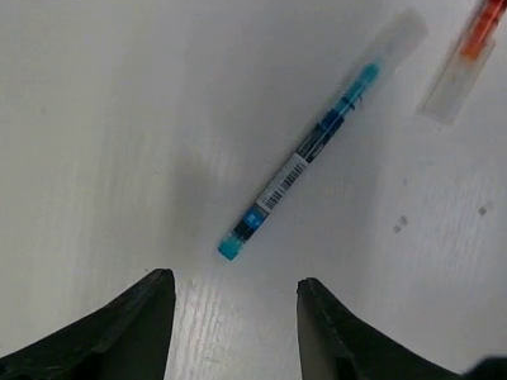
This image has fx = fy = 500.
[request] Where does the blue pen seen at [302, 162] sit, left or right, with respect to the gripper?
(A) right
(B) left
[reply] A
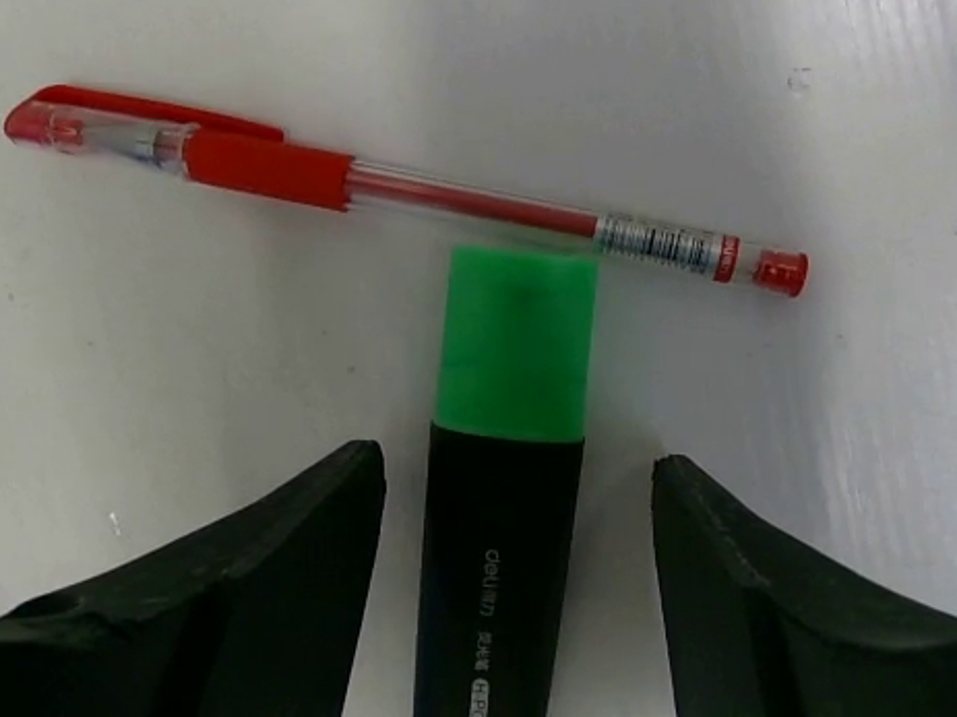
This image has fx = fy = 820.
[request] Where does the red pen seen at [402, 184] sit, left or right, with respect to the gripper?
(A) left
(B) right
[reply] A
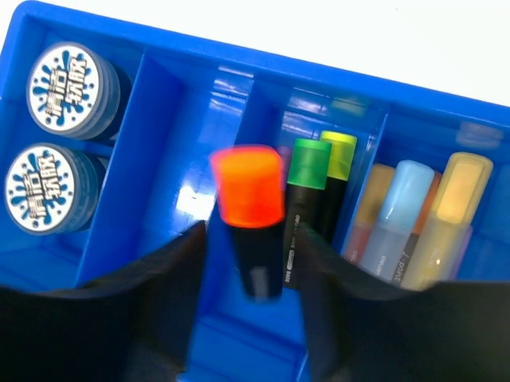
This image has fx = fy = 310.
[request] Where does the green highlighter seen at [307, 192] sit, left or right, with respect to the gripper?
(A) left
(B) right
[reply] B
